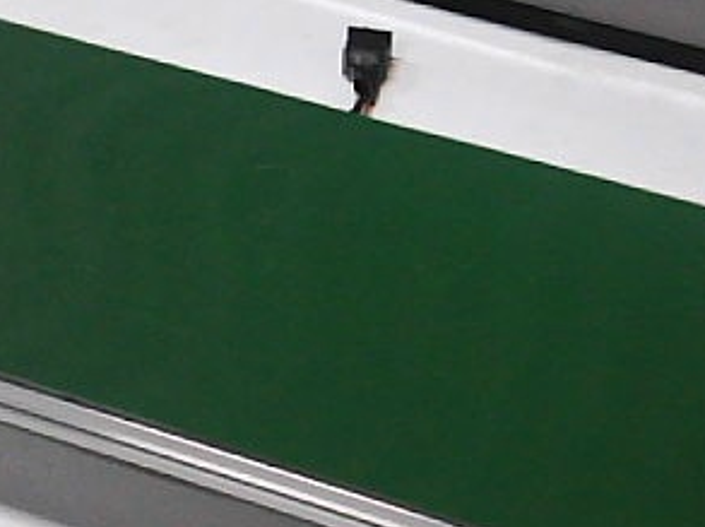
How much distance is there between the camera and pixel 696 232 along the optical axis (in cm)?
38.2

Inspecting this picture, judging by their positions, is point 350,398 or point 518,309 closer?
point 350,398

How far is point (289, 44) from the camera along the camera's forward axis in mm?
565

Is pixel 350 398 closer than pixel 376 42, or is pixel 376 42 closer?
pixel 350 398

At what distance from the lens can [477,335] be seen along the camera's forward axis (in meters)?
0.35

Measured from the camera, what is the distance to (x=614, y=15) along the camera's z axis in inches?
22.08

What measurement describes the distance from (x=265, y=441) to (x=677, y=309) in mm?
133

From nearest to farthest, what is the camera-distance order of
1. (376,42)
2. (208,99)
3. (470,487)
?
(470,487)
(208,99)
(376,42)

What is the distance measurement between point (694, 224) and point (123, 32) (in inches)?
11.83

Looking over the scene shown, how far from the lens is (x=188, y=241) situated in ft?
1.23

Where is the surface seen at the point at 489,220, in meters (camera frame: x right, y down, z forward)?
(0.045, -0.014, 0.384)

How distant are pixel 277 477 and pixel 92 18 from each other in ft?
1.07

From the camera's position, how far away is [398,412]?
328mm

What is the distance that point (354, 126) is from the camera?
0.41 metres

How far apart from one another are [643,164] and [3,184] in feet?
0.87

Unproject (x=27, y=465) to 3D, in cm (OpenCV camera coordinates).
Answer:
(-10.2, 6.4, 37.7)

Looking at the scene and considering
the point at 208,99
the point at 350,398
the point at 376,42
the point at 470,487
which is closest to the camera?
the point at 470,487

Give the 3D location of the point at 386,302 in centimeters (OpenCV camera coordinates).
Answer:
(1.0, 1.2, 35.8)

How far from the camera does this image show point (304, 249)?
14.69 inches

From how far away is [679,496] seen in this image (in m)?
0.31

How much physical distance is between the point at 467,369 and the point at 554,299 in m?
0.04

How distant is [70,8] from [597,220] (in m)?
0.31

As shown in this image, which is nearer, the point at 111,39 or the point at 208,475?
the point at 208,475
